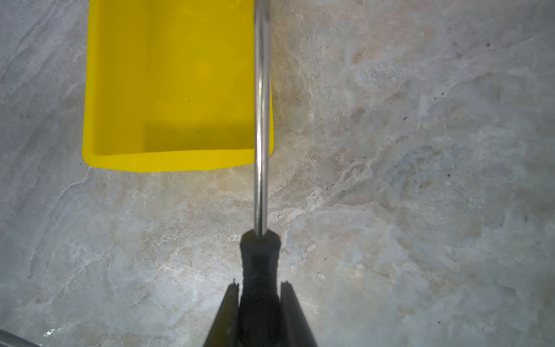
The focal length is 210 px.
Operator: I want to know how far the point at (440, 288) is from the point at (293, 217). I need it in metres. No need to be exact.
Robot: 0.16 metres.
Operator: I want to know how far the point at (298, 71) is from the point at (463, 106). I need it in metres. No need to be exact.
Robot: 0.18 metres.
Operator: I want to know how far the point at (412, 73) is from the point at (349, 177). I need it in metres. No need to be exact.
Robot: 0.13 metres.
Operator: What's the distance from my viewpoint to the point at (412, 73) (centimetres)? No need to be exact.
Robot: 24 centimetres.
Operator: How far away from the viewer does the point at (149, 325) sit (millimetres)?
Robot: 241 millimetres.
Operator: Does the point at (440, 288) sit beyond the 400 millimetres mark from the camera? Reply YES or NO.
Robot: NO.
